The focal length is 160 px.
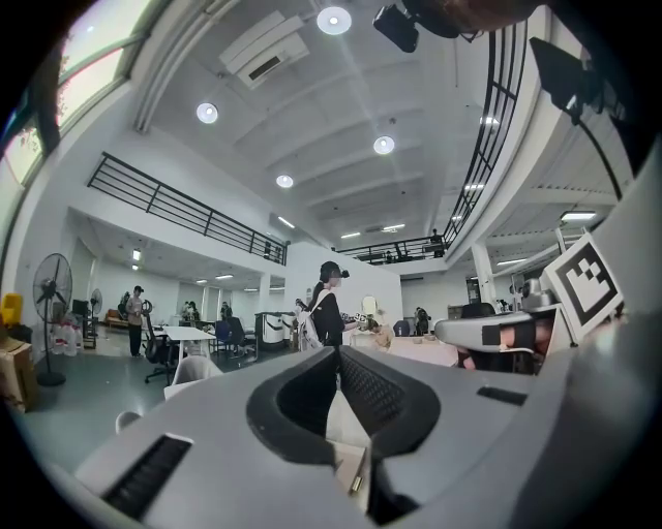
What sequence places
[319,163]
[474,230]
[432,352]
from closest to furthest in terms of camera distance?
[432,352] < [474,230] < [319,163]

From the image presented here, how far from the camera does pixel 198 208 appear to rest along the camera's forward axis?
2903mm

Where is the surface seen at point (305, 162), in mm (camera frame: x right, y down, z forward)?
(-852, -3392, 4486)

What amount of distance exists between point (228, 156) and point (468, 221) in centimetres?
618.9

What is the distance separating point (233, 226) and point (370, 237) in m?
6.502

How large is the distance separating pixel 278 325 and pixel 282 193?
15.252 ft

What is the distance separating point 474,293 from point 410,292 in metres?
3.041

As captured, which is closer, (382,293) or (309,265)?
(382,293)

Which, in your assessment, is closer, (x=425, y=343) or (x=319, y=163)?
(x=425, y=343)

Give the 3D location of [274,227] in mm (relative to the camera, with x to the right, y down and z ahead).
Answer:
(-2631, -1796, 6818)

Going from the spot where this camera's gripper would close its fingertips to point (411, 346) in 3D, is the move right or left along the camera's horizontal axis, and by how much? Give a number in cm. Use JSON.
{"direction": "right", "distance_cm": 78.1}

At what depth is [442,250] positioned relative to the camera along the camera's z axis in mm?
4635

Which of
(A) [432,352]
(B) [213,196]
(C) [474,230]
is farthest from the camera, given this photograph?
(B) [213,196]

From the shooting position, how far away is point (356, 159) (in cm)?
434.3

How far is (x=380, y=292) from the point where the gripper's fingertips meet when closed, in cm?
401.9

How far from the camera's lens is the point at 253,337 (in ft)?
10.227

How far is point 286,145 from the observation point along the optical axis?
3.822 m

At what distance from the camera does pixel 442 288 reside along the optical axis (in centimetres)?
480.7

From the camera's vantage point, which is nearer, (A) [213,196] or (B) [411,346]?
(B) [411,346]

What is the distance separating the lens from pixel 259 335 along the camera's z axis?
348.5cm

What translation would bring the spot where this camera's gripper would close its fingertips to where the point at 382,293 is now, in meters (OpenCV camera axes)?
(1.278, 0.645, 3.747)

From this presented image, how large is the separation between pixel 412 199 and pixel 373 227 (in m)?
2.489

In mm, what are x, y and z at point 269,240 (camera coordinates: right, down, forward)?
(-2038, -870, 4856)

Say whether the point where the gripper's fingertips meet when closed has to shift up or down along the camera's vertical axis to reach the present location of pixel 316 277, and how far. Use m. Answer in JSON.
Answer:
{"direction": "down", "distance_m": 0.262}

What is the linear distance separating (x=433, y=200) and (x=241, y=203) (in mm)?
6886

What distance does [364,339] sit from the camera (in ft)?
11.661

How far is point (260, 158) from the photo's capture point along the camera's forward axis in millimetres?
4152
